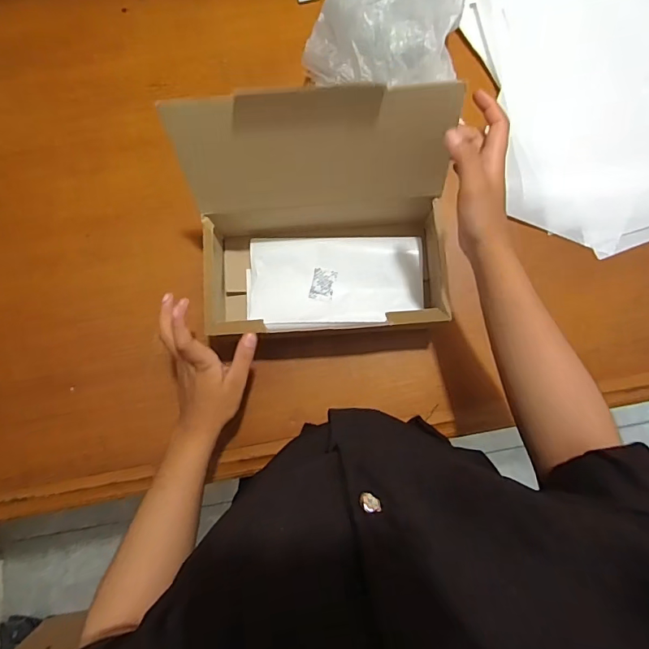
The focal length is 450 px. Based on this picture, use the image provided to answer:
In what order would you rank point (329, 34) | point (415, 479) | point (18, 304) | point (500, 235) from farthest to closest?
1. point (18, 304)
2. point (329, 34)
3. point (500, 235)
4. point (415, 479)

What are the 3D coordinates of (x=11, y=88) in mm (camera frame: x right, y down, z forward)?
(-436, -330, 631)

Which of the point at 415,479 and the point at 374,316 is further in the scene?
the point at 374,316

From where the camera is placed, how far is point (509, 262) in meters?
0.39

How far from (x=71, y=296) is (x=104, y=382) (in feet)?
0.40

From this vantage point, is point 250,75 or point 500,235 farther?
point 250,75

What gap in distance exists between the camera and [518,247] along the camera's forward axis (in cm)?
59.8

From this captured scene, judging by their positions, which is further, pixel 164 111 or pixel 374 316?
pixel 374 316

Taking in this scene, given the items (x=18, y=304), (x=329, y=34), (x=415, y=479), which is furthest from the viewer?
(x=18, y=304)

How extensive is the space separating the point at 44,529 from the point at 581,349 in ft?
4.60

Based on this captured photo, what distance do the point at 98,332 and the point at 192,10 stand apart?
465 millimetres

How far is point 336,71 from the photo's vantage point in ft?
1.75

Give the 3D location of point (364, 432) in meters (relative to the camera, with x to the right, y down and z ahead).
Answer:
(0.033, 0.089, 0.374)

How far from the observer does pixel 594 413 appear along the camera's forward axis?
0.37 metres

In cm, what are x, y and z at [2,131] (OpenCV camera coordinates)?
(-44.4, -26.5, 62.4)

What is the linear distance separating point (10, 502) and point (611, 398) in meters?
0.77

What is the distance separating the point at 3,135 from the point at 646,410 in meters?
1.54

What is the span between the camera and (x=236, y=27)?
62.8cm

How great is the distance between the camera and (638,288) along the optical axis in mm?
578

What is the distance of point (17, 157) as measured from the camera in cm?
62.2

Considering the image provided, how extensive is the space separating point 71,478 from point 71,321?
0.20 meters

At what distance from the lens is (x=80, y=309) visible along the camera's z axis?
59.1 centimetres

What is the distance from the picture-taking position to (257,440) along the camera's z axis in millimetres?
571
